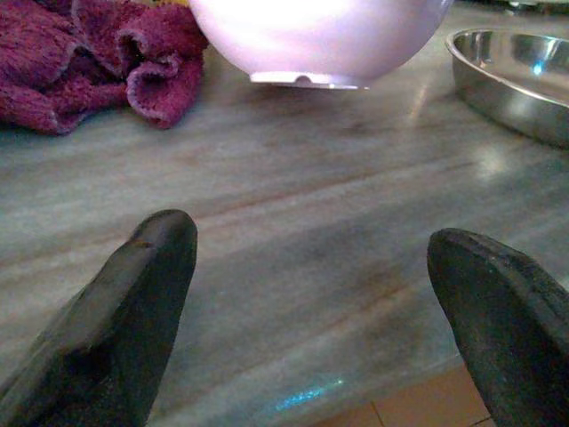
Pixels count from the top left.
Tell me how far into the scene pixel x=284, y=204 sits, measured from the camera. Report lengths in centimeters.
Pixel x=284, y=204 has a depth from the camera of 14.2 cm.

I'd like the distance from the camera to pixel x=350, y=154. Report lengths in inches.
The range from the camera to pixel x=350, y=154 is 6.8 in.

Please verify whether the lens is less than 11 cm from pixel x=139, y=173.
No.

